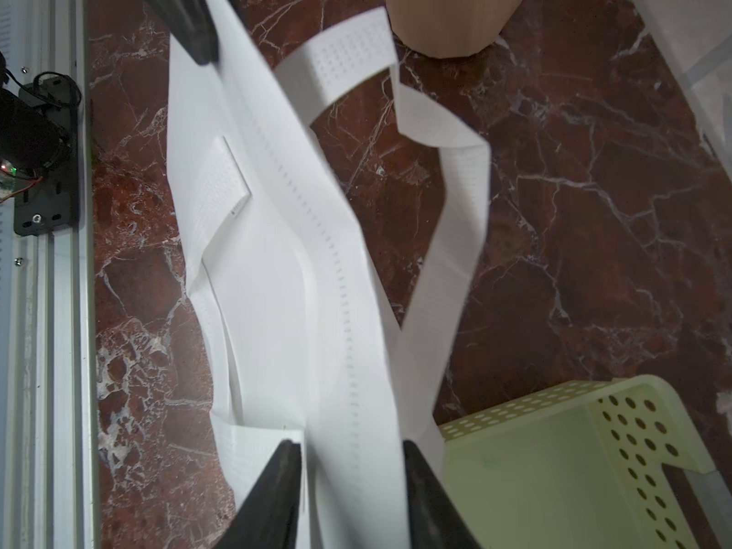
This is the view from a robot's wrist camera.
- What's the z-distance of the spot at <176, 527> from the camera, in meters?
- 0.28m or so.
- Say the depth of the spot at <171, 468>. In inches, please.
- About 11in.
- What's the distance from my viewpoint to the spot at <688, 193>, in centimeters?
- 36cm from the camera.
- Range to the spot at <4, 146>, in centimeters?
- It's roughly 30cm from the lens.
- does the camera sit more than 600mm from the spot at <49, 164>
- no
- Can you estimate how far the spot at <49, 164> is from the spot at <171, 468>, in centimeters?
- Roughly 35cm in a straight line.
